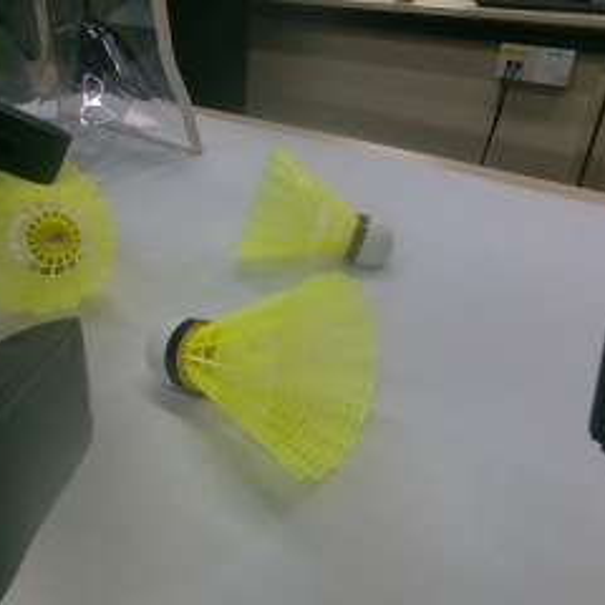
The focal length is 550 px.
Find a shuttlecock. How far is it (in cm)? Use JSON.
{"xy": [306, 379], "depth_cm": 19.8}
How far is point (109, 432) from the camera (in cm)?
19.0
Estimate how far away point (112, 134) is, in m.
0.447
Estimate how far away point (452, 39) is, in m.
1.422
